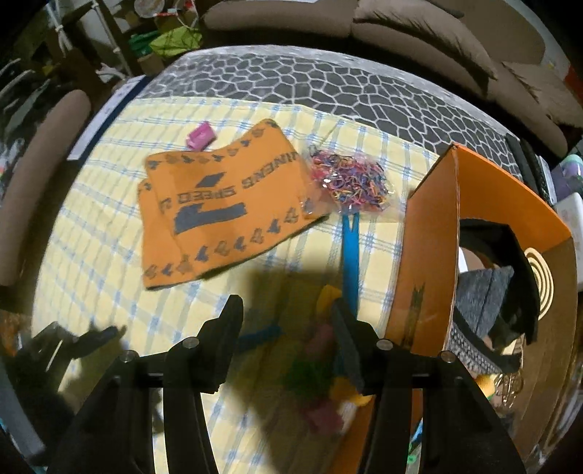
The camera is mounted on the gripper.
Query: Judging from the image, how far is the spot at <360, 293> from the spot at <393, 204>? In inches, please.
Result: ~3.7 in
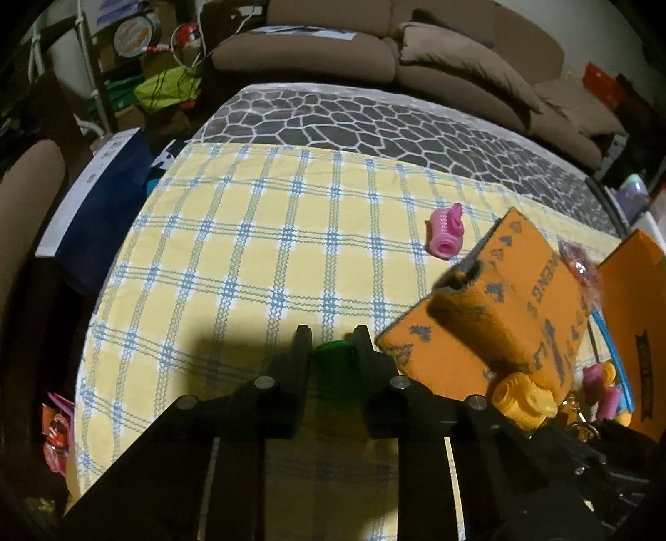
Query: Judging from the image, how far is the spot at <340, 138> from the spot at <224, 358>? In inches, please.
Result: ~8.6 in
